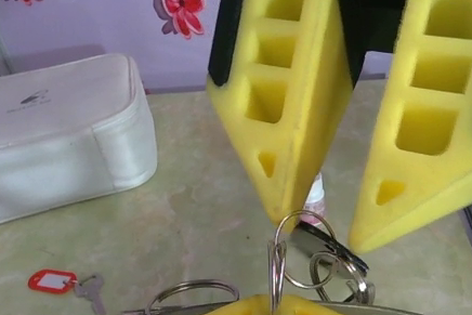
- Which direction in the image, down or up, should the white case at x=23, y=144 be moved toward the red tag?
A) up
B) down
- B
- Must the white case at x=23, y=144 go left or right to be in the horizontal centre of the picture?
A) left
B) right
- B
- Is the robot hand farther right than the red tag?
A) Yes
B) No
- A
